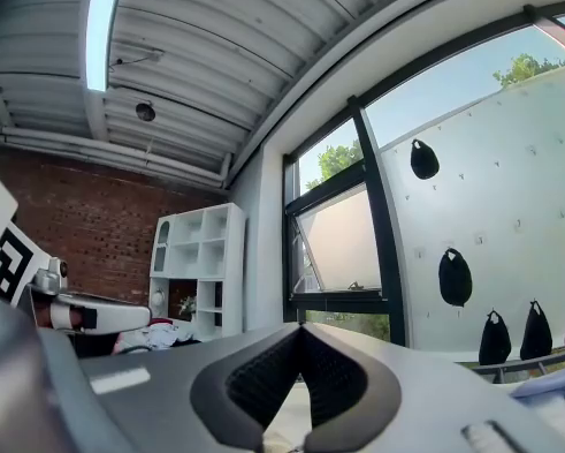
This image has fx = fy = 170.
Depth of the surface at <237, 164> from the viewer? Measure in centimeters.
223.4 centimeters
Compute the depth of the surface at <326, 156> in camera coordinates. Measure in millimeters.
1493 millimeters
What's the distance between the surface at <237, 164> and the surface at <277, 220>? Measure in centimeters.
111.7 centimeters
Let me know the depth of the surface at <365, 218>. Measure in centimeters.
111.8 centimeters
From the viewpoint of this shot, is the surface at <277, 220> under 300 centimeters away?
yes
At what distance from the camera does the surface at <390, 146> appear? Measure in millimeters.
951 millimeters
